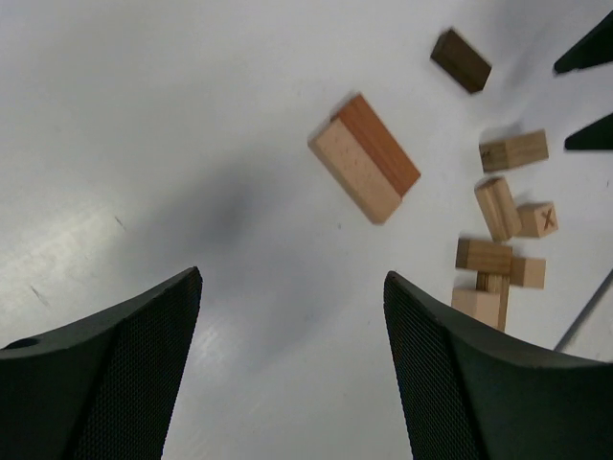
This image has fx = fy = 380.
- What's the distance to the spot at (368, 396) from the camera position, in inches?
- 12.8 inches
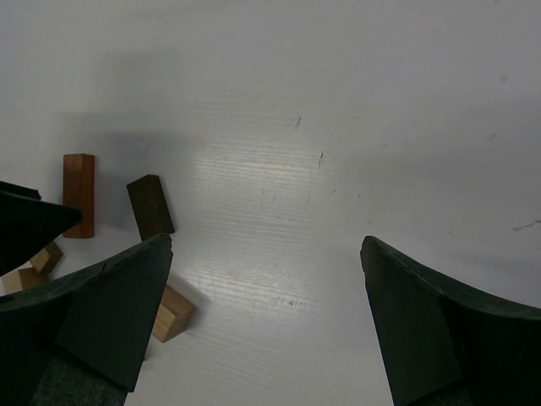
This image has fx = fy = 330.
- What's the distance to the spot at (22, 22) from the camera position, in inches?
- 15.7 inches
